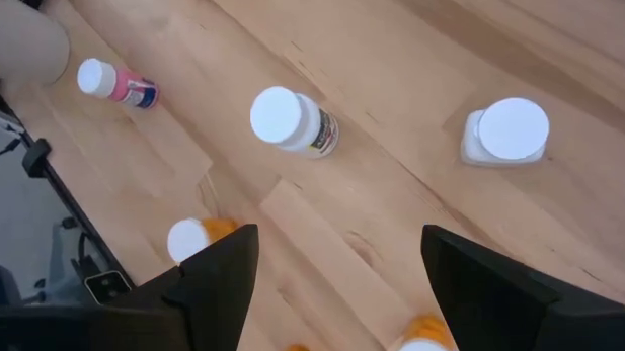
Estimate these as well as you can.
What's the distance to point (322, 103) from the camera position in inches?
=> approximately 13.3 in
Can you tell how far point (110, 280) is from the camera in inches?
=> approximately 15.7 in
point (283, 139) vs point (330, 218), which is further away
=> point (330, 218)
I need to know: is point (56, 177) over 37 in from the camera? Write 1 for yes and 0 for no.
=> 0
Find the depth of point (188, 227). In inches, please.
=> approximately 12.2 in
If I'm looking through this camera, how far away is point (49, 61) in inches?
=> approximately 18.1 in
